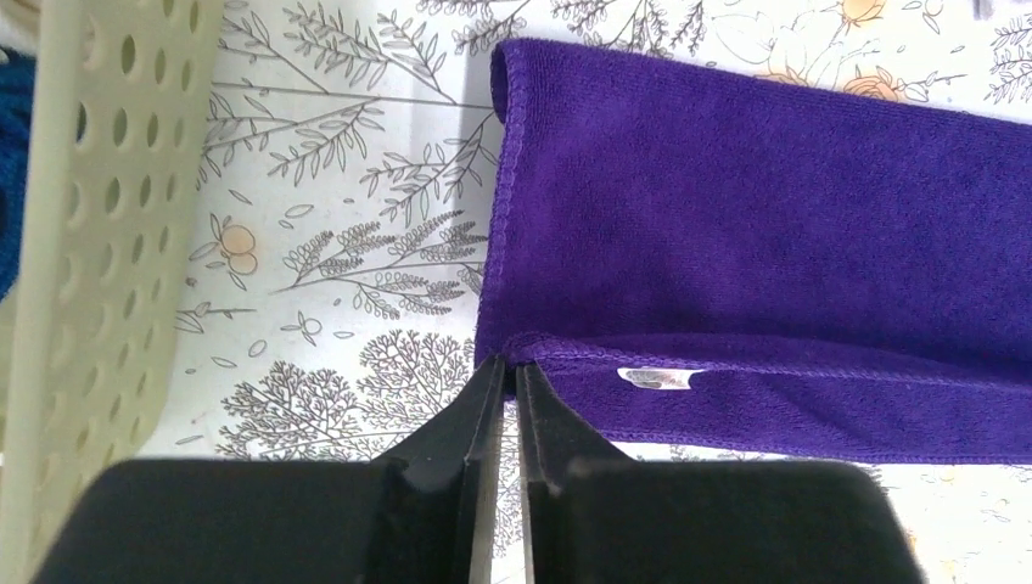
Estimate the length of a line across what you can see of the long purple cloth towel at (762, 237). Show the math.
Actual size ≈ 14.3 cm
Edges: (745, 449), (776, 84)
Apparent size = √((776 − 745)² + (449 − 84)²) = 366 px
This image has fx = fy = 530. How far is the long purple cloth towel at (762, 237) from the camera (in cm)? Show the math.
Distance from the camera = focal length × actual size ÷ apparent size = 530 × 14.3 ÷ 366 = 20.7 cm
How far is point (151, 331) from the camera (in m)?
0.150
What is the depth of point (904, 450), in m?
0.235
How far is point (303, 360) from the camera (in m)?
0.183
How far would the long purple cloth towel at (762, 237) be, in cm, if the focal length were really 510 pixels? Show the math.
Distance from the camera = focal length × actual size ÷ apparent size = 510 × 14.3 ÷ 366 = 19.9 cm
